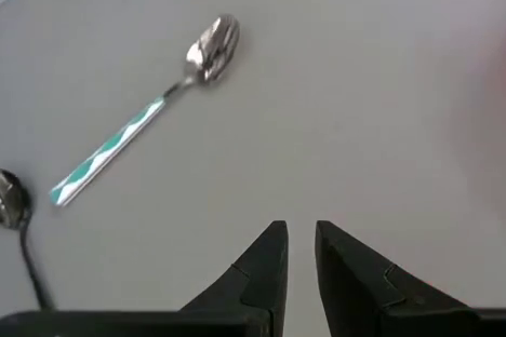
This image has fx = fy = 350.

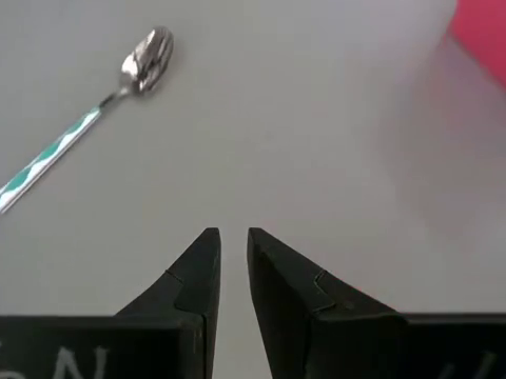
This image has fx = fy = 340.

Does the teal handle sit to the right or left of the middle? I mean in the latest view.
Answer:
left
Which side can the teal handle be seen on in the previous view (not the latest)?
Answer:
left
